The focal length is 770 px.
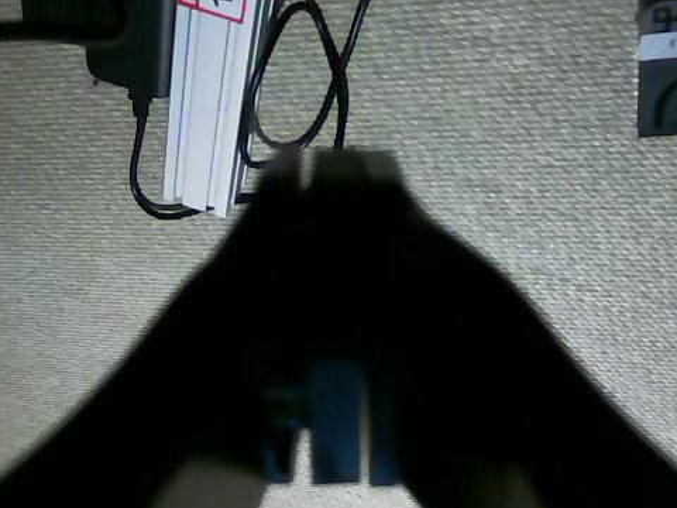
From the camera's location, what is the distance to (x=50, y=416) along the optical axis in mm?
1040

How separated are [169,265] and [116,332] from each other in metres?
0.141

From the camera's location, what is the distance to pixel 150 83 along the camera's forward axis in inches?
23.97

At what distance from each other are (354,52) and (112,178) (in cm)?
29.6

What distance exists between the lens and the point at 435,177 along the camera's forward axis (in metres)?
0.670

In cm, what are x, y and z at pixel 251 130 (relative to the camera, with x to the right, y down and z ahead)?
(-7.5, -10.6, 66.6)

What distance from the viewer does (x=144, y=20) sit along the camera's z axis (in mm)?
572

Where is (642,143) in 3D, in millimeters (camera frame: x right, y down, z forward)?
(240, -88, 607)

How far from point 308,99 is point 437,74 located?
11.1 centimetres

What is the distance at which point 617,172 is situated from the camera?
24.77 inches

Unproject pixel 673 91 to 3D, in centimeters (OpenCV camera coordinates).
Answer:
(23.5, -11.4, 53.7)

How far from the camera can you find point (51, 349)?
95.3 centimetres

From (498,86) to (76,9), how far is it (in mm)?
325

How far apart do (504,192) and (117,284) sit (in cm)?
44.0

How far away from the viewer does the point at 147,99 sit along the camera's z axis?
0.624 m

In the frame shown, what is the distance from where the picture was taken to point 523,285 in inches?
28.51

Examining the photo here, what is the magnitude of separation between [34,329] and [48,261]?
4.74 inches

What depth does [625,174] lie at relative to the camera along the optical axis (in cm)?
62.7
